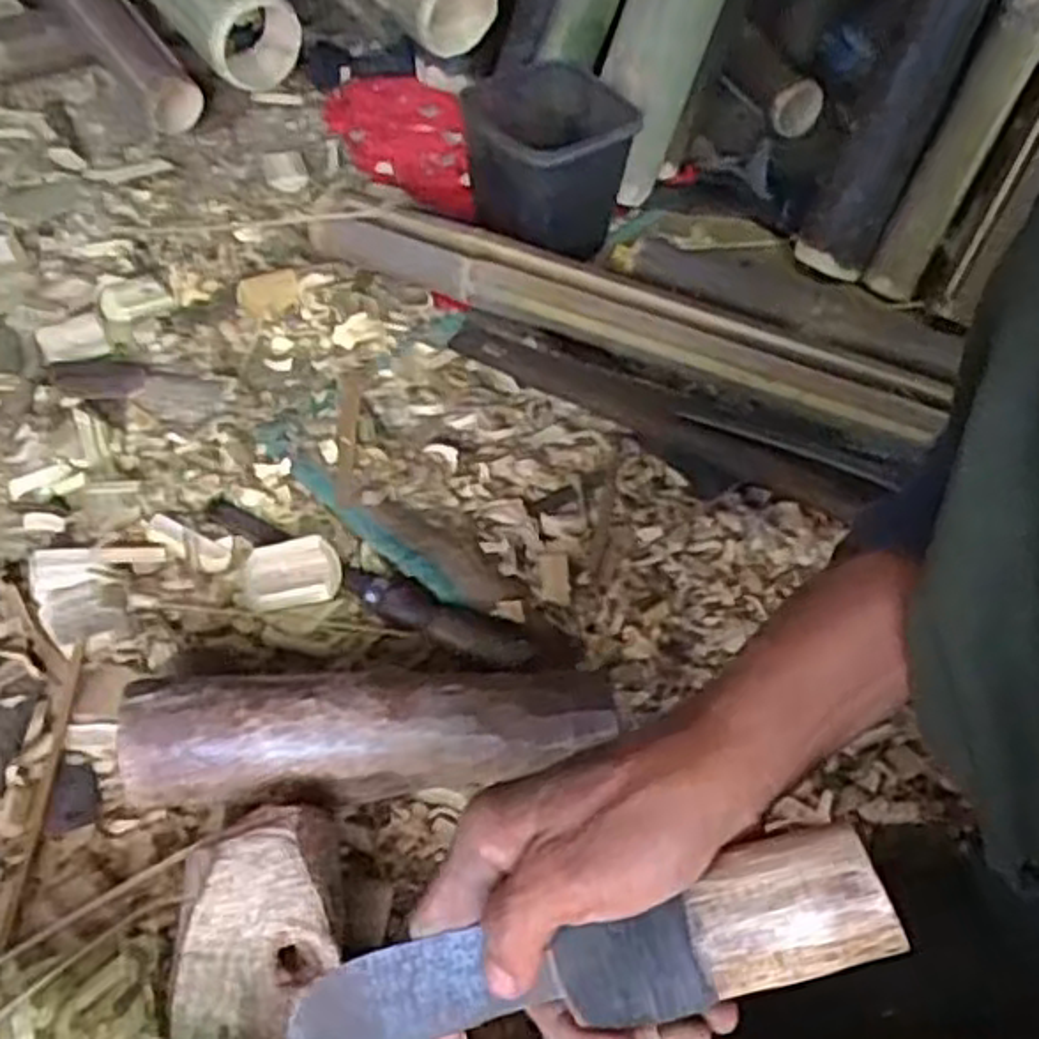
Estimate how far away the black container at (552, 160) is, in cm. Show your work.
Opposite edges: (558, 61), (558, 254)
Real size ≈ 15.5 cm
Size in the image = 254 - 61 = 193 px
Focal length ≈ 1030 px
Distance = focal length × real size / size in the image = 1030 × 15.5 / 193 = 82.7 cm
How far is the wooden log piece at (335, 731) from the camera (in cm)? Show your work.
Opposite edges: (114, 744), (619, 731)
Real size ≈ 26.7 cm
Size in the image = √((619 - 114)² + (744 - 731)²) = 505 px
Distance = focal length × real size / size in the image = 1030 × 26.7 / 505 = 54.5 cm
